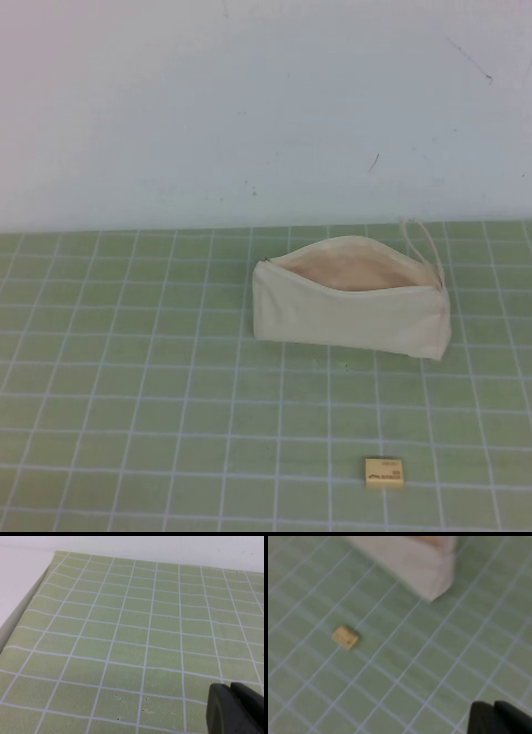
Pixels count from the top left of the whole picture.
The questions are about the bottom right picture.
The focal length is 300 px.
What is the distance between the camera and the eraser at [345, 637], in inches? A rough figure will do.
17 inches

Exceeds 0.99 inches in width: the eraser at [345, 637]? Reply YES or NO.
YES

